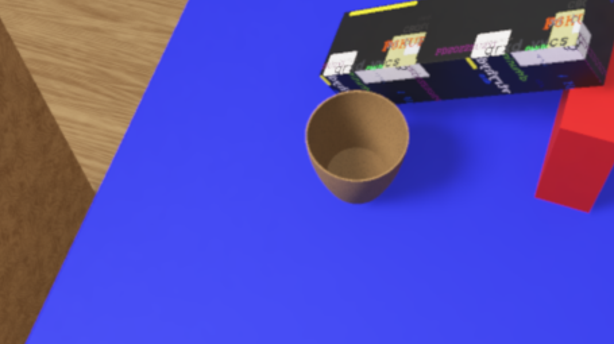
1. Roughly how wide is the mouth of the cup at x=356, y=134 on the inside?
6.2 centimeters
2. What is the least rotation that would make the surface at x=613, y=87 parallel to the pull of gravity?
90°
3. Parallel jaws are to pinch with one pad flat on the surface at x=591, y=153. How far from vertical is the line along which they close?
90°
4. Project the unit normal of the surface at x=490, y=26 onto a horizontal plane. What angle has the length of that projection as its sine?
35°
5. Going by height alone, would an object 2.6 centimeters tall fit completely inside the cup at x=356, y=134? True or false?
True
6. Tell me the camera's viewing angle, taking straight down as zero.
26°
